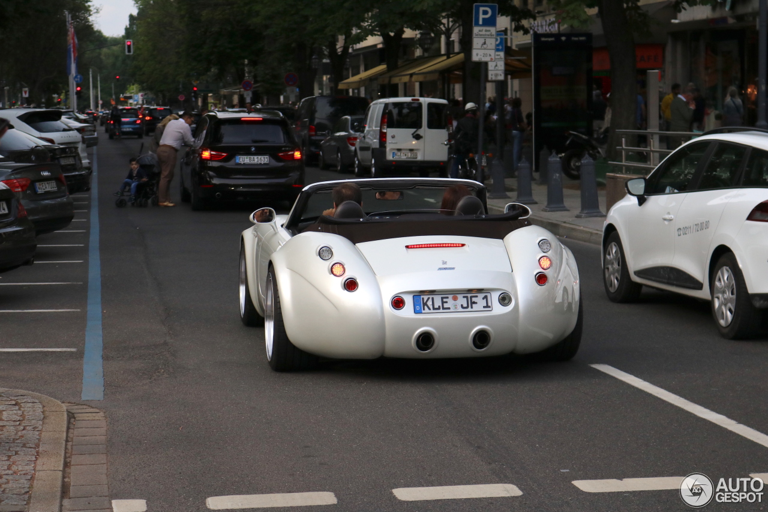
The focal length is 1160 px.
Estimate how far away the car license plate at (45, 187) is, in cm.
1370.3
